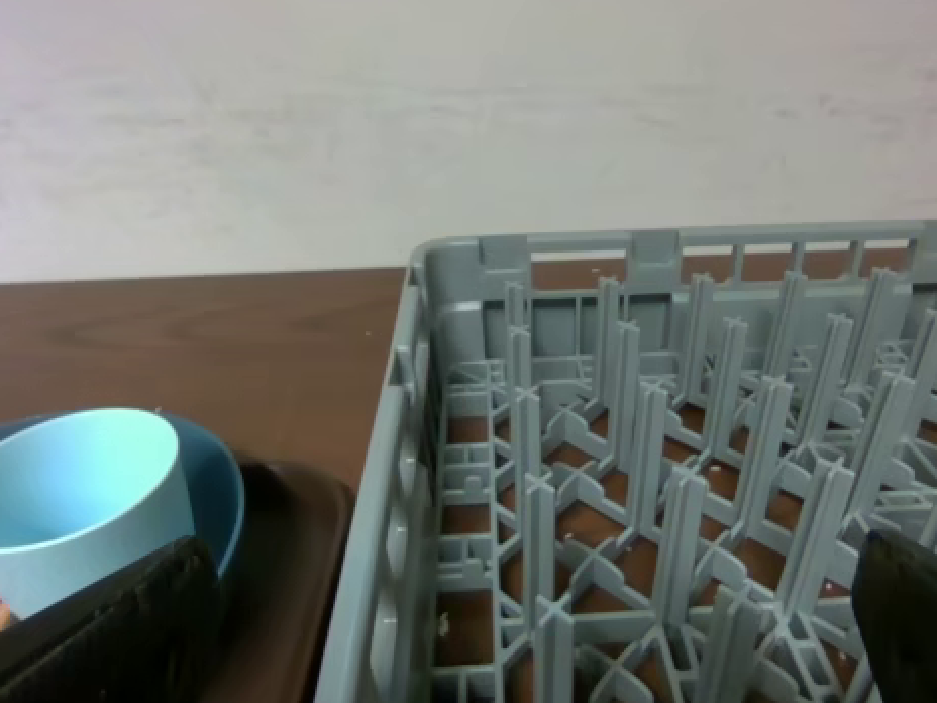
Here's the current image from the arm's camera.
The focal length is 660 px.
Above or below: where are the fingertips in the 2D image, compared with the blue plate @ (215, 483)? In the 2D image, the fingertips are below the blue plate @ (215, 483).
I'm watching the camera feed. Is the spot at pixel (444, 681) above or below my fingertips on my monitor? The spot at pixel (444, 681) appears below the fingertips in the image.
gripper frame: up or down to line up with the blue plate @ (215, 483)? You'd move down.
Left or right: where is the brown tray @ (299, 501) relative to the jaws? From what I can see, left.
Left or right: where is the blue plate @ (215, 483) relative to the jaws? From what I can see, left.
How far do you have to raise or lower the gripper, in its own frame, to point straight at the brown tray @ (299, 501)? It's 5.7 inches down in the gripper's frame.
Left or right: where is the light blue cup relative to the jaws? From what I can see, left.
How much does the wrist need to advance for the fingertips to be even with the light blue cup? 5.7 inches.
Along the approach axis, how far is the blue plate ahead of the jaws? 6.9 inches from the fingertips.
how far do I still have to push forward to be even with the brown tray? Around 8.2 inches forward.
